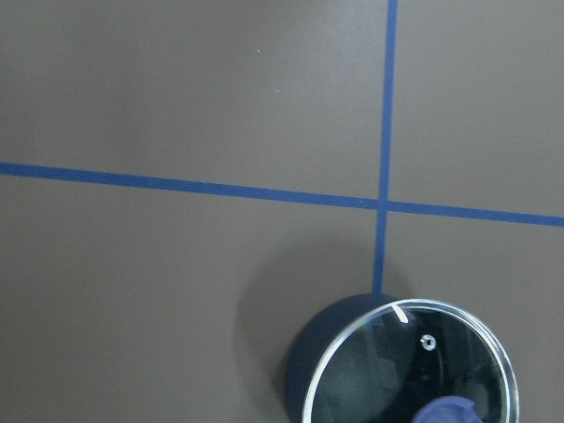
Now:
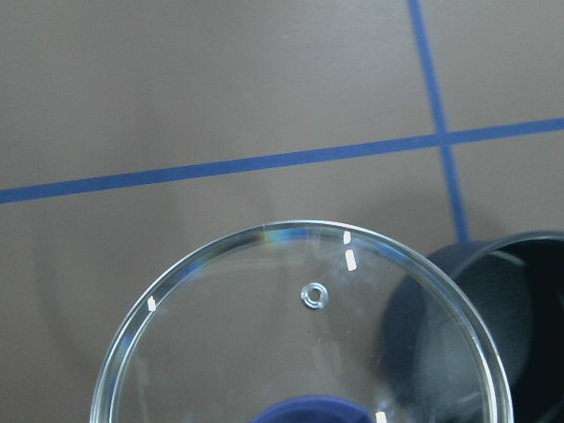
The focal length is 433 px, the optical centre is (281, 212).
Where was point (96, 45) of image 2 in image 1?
[41, 30]
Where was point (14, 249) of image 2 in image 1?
out of view
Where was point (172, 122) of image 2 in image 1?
[90, 119]
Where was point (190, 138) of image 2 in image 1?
[102, 138]
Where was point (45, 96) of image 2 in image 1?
out of view
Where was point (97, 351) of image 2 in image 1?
out of view
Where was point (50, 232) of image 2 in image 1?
out of view
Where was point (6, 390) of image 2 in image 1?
out of view
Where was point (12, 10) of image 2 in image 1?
out of view
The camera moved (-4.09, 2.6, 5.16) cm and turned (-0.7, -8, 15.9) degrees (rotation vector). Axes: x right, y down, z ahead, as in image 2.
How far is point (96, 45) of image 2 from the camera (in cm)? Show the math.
In image 1: (41, 30)
Lens distortion: small
Without the rotation = (41, 30) rotated by (0.7, 8, -15.9) degrees = (76, 97)
Disparity in y = 97 − 45 = 52 px
Pixels from centre = 97 − 212 = -115 px
Depth = (focal length × move down − pixels from centre × move ahead) / disparity = (433 × 2.6 − (-115) × 5.16) / 52 = (1125.8 − (-593.4)) / 52 = 1719.2 / 52 = 33.1 cm
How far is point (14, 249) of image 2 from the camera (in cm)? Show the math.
In image 1: out of view, so can't triangulate
Depth by eye ≈ 31.9 cm
